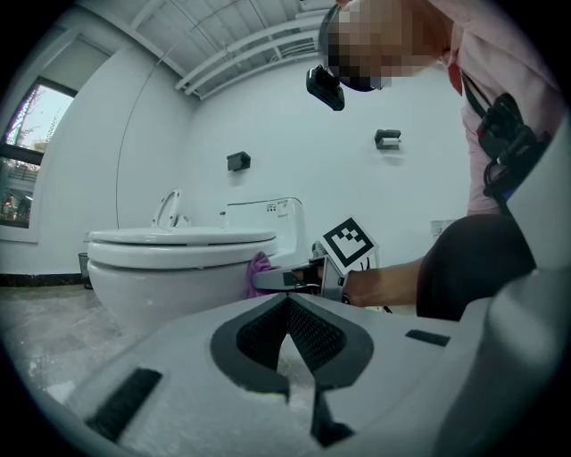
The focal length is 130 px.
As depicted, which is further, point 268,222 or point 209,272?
point 268,222

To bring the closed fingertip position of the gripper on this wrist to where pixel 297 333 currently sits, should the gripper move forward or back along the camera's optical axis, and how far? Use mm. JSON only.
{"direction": "back", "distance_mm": 23}

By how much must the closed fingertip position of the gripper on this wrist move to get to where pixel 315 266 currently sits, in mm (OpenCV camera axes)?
(32, -1, 64)

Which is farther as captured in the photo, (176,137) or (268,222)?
(176,137)

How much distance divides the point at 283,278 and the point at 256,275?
4.6 centimetres

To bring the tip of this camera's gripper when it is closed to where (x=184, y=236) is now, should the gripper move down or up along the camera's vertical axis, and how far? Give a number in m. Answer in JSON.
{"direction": "up", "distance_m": 0.041}

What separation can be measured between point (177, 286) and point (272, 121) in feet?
4.408

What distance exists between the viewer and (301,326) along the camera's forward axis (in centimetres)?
8.4

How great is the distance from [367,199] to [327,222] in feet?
0.959

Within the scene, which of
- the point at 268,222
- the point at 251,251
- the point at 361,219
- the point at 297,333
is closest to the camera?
the point at 297,333

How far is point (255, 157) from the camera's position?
3.387 ft

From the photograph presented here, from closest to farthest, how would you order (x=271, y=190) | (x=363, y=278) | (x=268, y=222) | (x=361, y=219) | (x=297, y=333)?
(x=297, y=333) < (x=363, y=278) < (x=268, y=222) < (x=361, y=219) < (x=271, y=190)

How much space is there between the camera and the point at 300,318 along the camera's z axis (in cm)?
8.7

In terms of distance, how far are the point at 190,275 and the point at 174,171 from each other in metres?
1.940

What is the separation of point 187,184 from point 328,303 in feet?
5.766

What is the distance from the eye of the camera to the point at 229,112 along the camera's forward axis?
1215mm

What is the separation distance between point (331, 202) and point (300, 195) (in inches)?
8.40

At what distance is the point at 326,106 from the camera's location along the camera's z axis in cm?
87.1

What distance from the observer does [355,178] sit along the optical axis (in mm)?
788

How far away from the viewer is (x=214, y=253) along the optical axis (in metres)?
0.177

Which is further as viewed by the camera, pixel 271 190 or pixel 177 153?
pixel 177 153

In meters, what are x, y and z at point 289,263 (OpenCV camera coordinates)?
(0.014, 0.118, 0.427)

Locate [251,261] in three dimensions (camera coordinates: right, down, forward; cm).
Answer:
(-6.2, 6.1, 23.7)

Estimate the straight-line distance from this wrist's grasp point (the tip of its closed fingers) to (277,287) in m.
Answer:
0.081

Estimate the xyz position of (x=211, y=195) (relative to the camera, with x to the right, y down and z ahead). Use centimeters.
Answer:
(-68.9, -30.6, 115.7)

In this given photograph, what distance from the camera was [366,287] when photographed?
16.5 centimetres

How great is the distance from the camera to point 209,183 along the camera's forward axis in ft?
3.875
